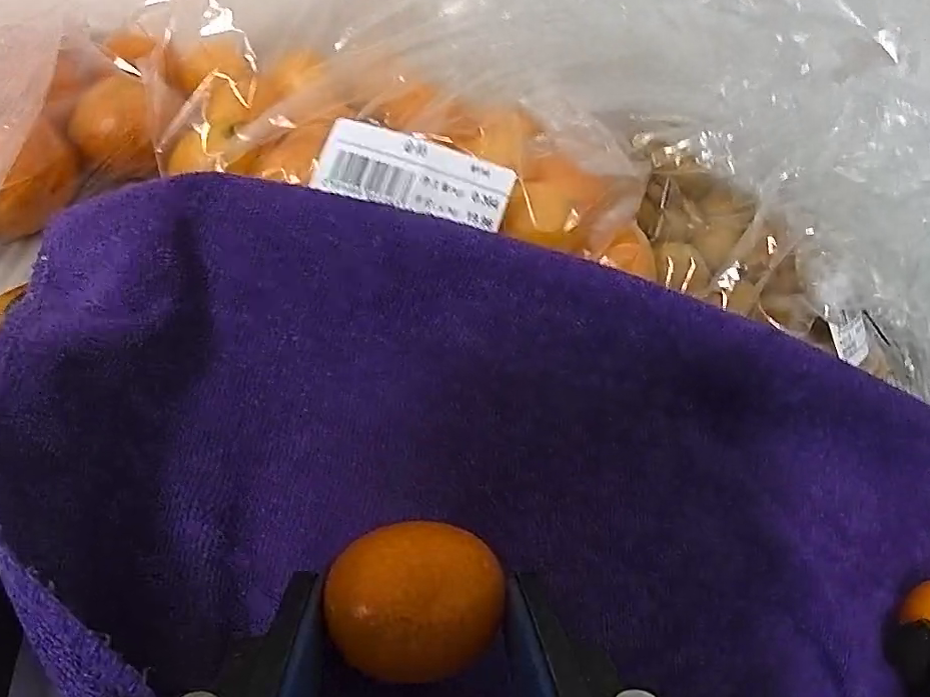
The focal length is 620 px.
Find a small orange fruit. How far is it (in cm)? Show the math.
Location: (411, 594)
Edges: (323, 602), (504, 602)
Apparent span = 504 - 323 = 181 px
Real span ≈ 3.3 cm
Depth = focal length * real span / apparent span = 620 * 3.3 / 181 = 11.3 cm
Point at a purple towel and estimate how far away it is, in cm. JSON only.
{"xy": [227, 377], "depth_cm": 14.2}
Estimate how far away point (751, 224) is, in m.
0.192
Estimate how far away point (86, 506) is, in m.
0.097
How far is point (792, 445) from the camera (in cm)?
18.0
